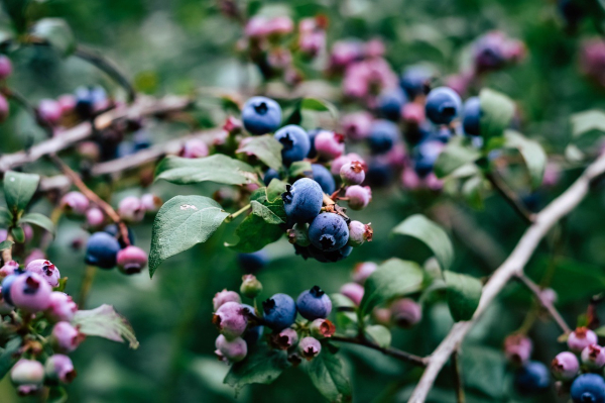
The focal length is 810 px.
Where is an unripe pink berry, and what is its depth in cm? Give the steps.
Location: (30, 292)
Edge pixels: (13, 283), (49, 303)
Apparent size = √((49 − 13)² + (303 − 283)²) = 41 px
Actual size ≈ 1.1 cm
Distance = focal length × actual size / apparent size = 810 × 1.1 / 41 = 21.7 cm
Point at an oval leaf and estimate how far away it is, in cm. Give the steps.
Location: (183, 226)
Edge pixels: (149, 254), (215, 201)
Apparent size = √((215 − 149)² + (254 − 201)²) = 85 px
Actual size ≈ 2.4 cm
Distance = focal length × actual size / apparent size = 810 × 2.4 / 85 = 22.9 cm
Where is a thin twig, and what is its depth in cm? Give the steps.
Location: (383, 349)
Edge pixels: (333, 335), (426, 363)
Apparent size = √((426 − 333)² + (363 − 335)²) = 97 px
Actual size ≈ 3.2 cm
Distance = focal length × actual size / apparent size = 810 × 3.2 / 97 = 26.7 cm
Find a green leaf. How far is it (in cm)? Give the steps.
Location: (205, 170)
Edge pixels: (155, 169), (255, 174)
Apparent size = √((255 − 155)² + (174 − 169)²) = 100 px
Actual size ≈ 3.1 cm
Distance = focal length × actual size / apparent size = 810 × 3.1 / 100 = 25.1 cm
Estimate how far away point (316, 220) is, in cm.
23.5
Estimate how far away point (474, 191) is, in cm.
33.4
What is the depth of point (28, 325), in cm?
23.1
